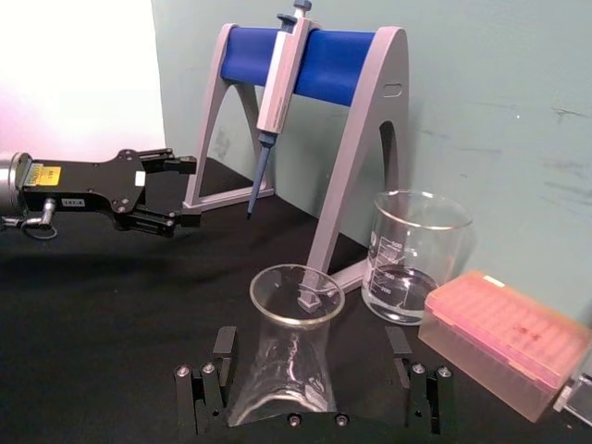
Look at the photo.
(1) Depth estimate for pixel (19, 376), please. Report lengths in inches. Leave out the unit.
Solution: 11
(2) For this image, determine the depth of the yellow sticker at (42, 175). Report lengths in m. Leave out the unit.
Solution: 0.32
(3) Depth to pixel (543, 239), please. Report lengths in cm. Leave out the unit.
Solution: 34
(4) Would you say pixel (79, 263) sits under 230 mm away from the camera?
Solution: No
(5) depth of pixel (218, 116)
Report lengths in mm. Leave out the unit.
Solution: 773
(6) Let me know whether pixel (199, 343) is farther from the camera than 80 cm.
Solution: No
